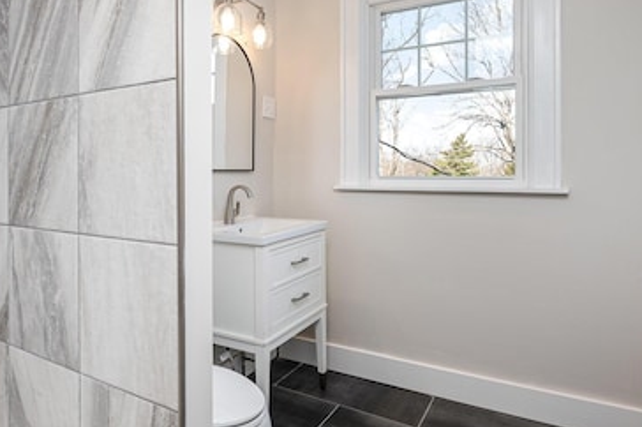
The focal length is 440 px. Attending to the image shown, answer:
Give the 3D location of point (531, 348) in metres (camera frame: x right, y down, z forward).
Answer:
(0.96, 0.60, 2.17)

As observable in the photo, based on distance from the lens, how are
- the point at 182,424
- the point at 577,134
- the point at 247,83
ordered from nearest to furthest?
1. the point at 182,424
2. the point at 577,134
3. the point at 247,83

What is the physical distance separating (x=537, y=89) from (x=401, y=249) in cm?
101

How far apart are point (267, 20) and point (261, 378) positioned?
1.93 meters

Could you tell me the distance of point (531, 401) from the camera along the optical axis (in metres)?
2.17

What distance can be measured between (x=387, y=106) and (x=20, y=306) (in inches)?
77.8

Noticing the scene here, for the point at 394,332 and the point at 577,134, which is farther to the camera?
the point at 394,332

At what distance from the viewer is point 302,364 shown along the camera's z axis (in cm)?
265

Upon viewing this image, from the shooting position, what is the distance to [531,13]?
2.04 metres

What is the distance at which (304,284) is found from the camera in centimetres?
221

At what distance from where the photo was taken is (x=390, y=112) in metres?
2.45

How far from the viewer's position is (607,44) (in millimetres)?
1905

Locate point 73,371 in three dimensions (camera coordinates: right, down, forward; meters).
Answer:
(-0.54, 0.34, 0.95)

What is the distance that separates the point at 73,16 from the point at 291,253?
4.58 feet

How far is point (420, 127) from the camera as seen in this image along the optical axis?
2.40 m

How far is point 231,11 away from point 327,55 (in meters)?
0.60

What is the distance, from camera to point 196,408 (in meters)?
0.86

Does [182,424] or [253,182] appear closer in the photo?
[182,424]

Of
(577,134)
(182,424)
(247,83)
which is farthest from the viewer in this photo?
(247,83)

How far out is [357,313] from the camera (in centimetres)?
252

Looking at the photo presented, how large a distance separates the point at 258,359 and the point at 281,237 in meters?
0.52

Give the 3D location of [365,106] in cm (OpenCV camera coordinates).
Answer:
(24, -61, 245)

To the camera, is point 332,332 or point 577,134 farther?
point 332,332
